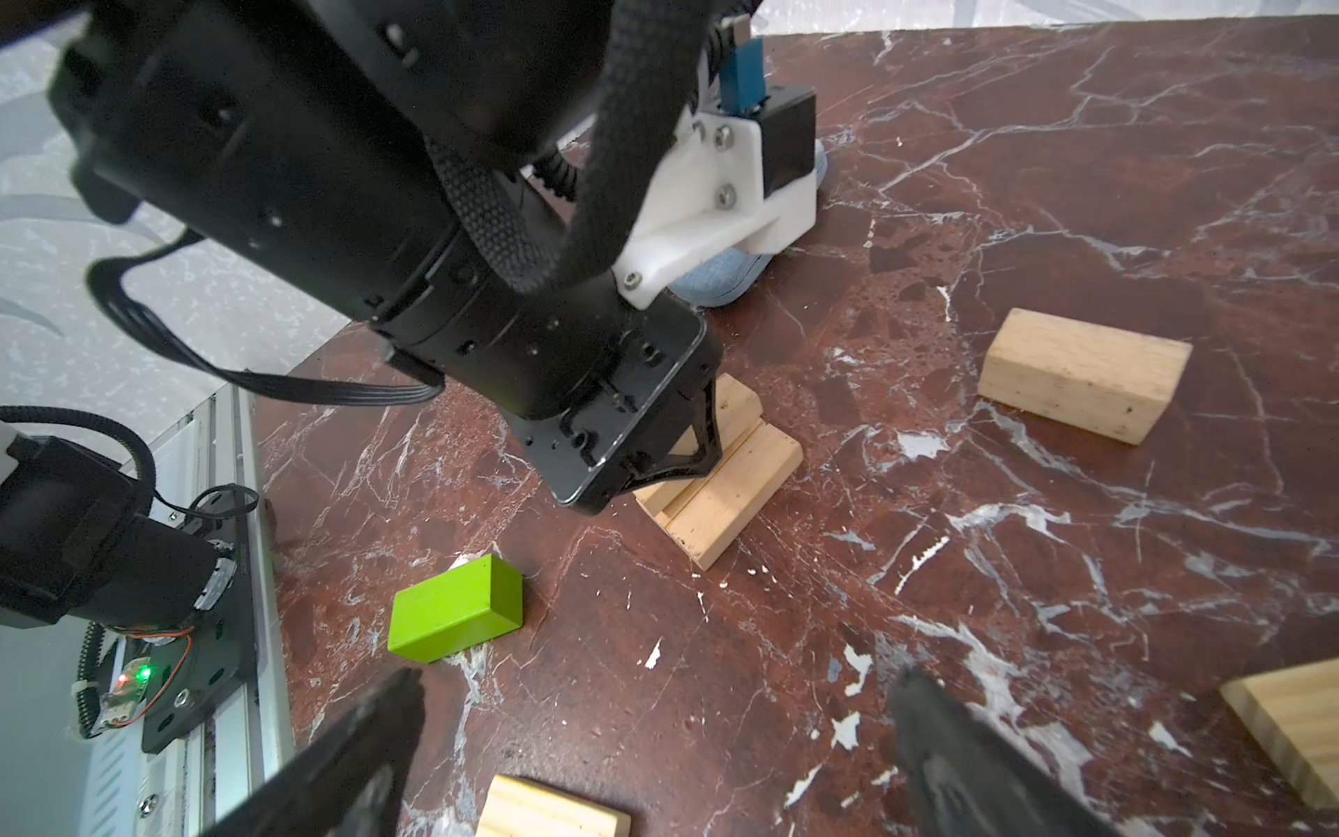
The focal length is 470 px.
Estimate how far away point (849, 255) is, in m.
0.315
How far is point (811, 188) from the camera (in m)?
0.174
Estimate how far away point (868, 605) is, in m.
0.198
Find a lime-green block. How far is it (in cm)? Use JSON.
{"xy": [457, 608], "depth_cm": 23.6}
